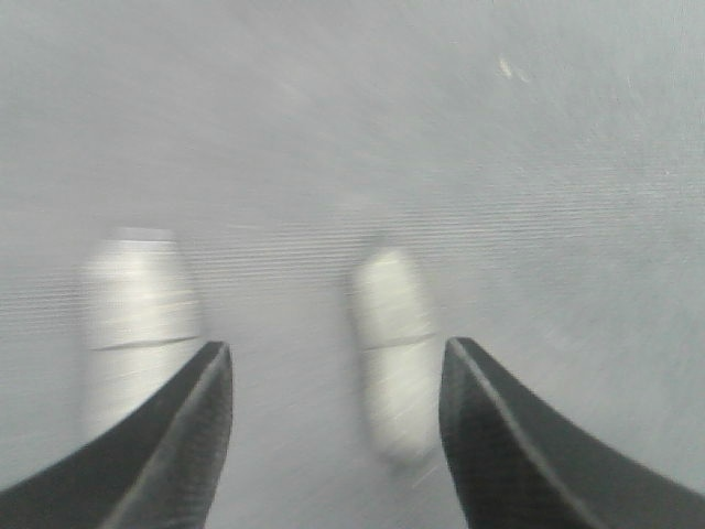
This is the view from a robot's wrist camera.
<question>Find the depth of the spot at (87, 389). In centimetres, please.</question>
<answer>26.9</answer>
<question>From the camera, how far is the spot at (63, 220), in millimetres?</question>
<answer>283</answer>
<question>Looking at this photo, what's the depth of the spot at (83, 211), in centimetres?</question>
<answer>28.6</answer>
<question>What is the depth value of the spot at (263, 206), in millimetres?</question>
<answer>296</answer>
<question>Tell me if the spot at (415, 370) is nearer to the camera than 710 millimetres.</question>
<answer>Yep</answer>
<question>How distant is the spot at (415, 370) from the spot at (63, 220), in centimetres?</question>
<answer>19.9</answer>
